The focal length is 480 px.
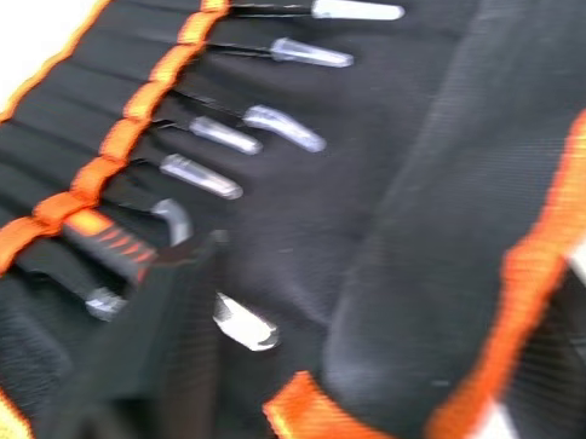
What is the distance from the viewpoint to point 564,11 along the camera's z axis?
104mm

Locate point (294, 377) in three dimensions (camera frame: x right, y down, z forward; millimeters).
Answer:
(0, 29, 89)

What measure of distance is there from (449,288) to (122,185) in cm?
8.7

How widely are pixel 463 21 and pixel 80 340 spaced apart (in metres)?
0.12

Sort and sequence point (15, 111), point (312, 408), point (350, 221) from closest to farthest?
point (312, 408), point (350, 221), point (15, 111)

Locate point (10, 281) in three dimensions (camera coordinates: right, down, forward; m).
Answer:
(-0.066, 0.014, 0.111)

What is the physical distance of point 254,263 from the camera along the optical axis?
4.22 inches

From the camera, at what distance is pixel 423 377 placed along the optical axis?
0.247 feet

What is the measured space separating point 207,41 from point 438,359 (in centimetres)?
11.7

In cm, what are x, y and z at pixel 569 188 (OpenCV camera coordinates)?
(4.4, -0.5, 7.5)

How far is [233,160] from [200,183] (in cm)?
1.0

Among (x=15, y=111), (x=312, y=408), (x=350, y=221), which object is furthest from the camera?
(x=15, y=111)

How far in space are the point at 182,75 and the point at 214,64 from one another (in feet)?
0.04

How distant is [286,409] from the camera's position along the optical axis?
8.0cm

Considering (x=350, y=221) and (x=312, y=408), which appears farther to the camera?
(x=350, y=221)

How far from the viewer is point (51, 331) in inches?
3.93

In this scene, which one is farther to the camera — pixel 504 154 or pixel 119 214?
pixel 119 214

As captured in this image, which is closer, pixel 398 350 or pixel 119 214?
pixel 398 350

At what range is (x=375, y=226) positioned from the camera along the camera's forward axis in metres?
0.10

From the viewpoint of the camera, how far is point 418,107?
0.371 ft

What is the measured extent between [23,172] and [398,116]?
0.11 m

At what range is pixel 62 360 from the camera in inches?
3.72

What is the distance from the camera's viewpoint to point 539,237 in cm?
7.4
